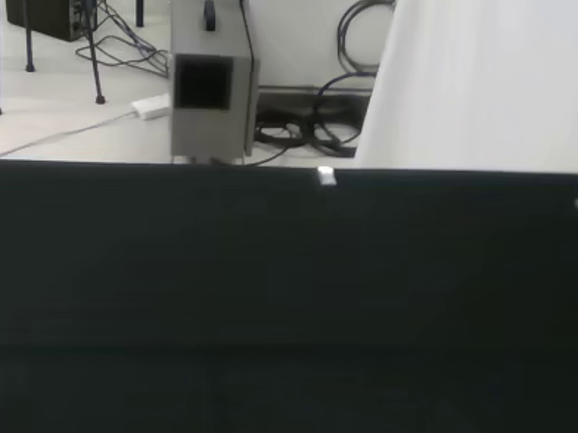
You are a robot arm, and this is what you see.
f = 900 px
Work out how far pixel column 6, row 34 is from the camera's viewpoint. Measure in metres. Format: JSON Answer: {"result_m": 3.4}
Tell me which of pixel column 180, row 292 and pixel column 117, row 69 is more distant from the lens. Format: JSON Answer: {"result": "pixel column 117, row 69"}
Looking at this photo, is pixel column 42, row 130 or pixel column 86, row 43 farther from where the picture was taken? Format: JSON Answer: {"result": "pixel column 86, row 43"}
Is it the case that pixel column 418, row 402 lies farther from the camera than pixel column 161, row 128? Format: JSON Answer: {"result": false}
